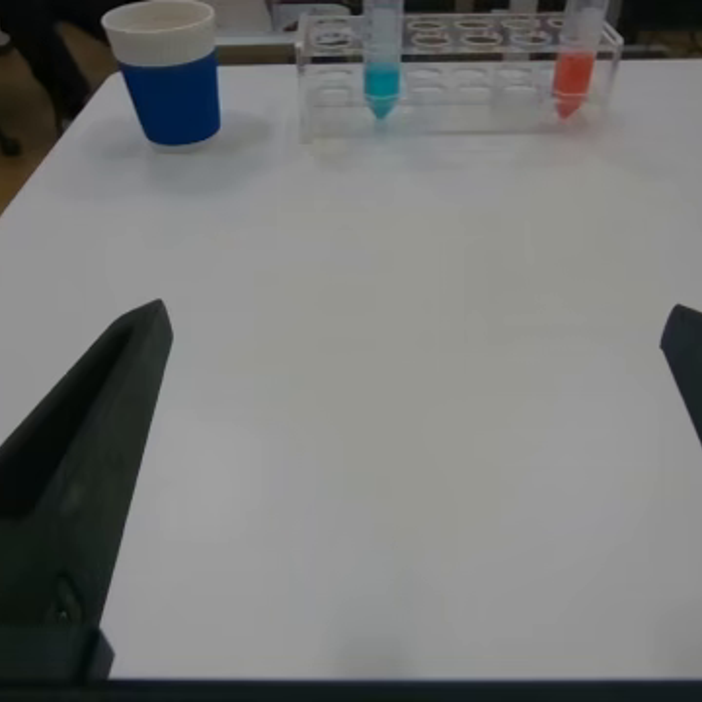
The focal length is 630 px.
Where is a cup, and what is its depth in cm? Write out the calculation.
Location: (158, 30)
Endpoints: (123, 77), (217, 70)
Apparent span = sqrt((217 - 123)^2 + (77 - 70)^2) = 94 px
Physical span ≈ 6.6 cm
Depth = focal length * physical span / apparent span = 630 * 6.6 / 94 = 44.2 cm
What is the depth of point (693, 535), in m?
0.250
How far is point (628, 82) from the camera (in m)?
0.580
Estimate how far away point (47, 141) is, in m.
2.130
